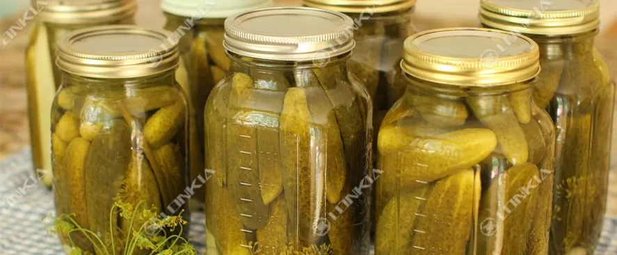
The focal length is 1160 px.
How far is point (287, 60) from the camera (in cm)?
78.2
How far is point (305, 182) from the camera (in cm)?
80.5
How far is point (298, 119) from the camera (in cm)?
78.9
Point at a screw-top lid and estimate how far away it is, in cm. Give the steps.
Location: (470, 57)
Edges: (403, 54), (538, 58)
Apparent size = √((538 − 403)² + (58 − 54)²) = 135 px
True size ≈ 8.9 cm
Distance from the camera = focal length × true size / apparent size = 1160 × 8.9 / 135 = 76.5 cm
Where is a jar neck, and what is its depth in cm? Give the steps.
Location: (462, 90)
Edges: (407, 88), (530, 88)
Apparent size = 530 − 407 = 123 px
True size ≈ 8.1 cm
Distance from the camera = focal length × true size / apparent size = 1160 × 8.1 / 123 = 76.4 cm
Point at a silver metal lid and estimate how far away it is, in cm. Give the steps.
Location: (289, 33)
Edges: (225, 35), (353, 33)
Apparent size = √((353 − 225)² + (35 − 33)²) = 128 px
True size ≈ 8.8 cm
Distance from the camera = focal length × true size / apparent size = 1160 × 8.8 / 128 = 79.8 cm
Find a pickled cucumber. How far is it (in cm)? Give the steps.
Location: (243, 156)
Edges: (236, 74), (250, 227)
Apparent size = √((250 − 236)² + (227 − 74)²) = 154 px
True size ≈ 10.8 cm
Distance from the camera = focal length × true size / apparent size = 1160 × 10.8 / 154 = 81.4 cm
